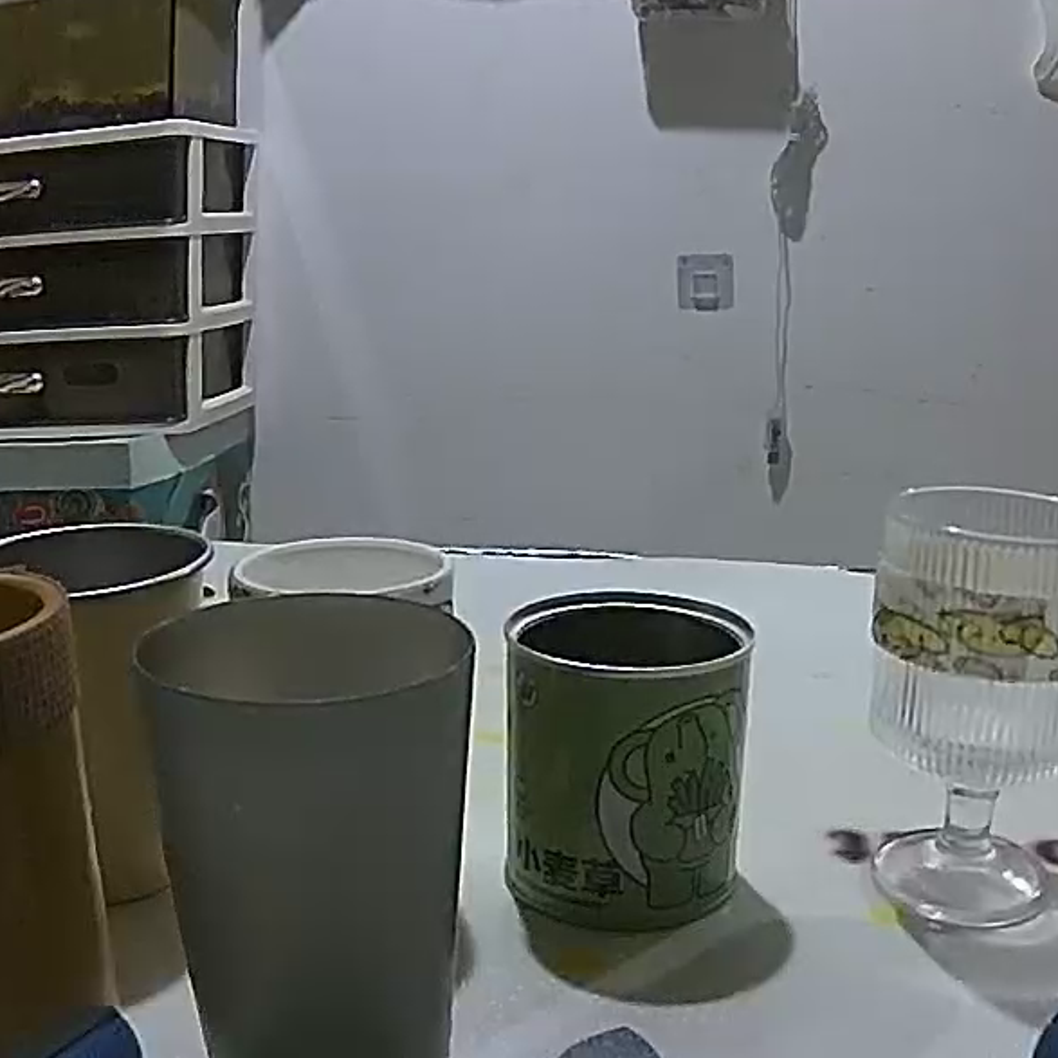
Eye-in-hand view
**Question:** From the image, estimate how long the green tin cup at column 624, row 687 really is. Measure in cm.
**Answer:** 10.5

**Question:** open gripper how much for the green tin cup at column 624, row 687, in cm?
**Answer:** 6.6

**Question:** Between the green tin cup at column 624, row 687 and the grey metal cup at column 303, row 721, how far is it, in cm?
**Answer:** 12.7

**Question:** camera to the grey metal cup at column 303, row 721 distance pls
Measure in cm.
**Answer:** 25.5

